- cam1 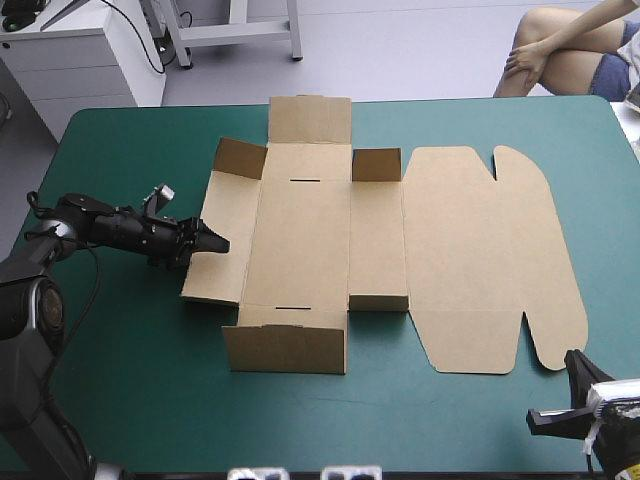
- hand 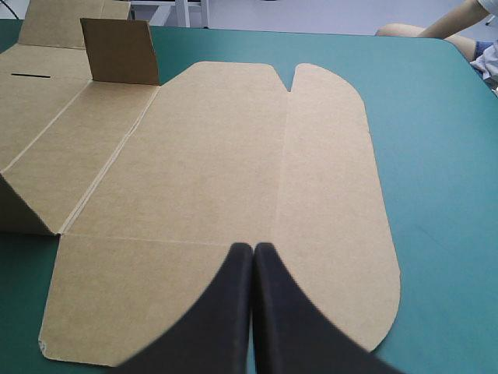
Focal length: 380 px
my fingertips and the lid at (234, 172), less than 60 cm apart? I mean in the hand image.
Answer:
yep
